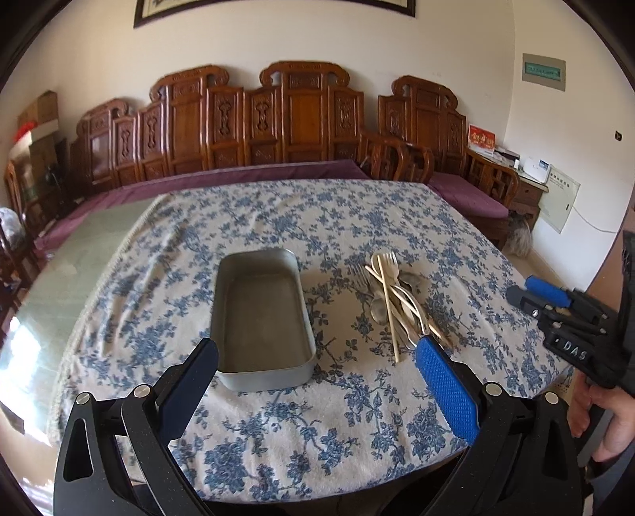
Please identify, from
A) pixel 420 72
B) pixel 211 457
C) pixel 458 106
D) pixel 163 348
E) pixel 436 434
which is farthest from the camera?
pixel 458 106

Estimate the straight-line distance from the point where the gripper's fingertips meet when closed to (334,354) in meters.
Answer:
0.199

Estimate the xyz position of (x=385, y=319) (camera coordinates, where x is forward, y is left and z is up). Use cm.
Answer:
(36.0, -10.6, -7.5)

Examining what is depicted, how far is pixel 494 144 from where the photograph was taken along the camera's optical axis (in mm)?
1342

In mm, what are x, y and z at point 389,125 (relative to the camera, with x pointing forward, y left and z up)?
(1295, -455, 912)

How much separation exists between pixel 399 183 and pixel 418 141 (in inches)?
32.43

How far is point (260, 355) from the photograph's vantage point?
30.5 centimetres

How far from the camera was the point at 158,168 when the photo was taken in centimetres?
118.4

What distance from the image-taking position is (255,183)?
2.473 feet

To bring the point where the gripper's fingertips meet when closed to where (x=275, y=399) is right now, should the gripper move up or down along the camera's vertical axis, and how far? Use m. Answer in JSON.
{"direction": "down", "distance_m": 0.119}

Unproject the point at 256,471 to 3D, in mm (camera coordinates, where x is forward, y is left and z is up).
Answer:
(188, 64, -214)

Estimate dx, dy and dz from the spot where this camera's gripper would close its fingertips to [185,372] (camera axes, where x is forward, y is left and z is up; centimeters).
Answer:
(-4.9, 5.3, -0.6)

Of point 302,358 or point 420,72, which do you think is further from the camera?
point 420,72

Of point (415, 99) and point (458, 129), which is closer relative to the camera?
point (415, 99)

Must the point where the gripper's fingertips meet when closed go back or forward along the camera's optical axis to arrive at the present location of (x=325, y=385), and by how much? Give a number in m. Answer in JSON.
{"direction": "forward", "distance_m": 0.147}

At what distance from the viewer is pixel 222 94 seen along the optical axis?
106.4 centimetres

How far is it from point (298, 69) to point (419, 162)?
876 millimetres

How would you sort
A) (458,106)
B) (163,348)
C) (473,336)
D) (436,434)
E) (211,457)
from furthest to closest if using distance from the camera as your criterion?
(458,106)
(473,336)
(163,348)
(436,434)
(211,457)

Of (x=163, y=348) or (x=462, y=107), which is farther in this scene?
(x=462, y=107)

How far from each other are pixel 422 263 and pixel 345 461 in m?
0.396

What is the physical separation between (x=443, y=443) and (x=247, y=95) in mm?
1601

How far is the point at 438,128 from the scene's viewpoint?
131.3 centimetres

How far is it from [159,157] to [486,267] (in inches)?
65.99

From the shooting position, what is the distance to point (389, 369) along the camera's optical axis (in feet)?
0.969

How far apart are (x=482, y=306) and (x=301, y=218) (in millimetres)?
448

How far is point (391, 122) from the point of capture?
1287mm

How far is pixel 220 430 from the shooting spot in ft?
0.721
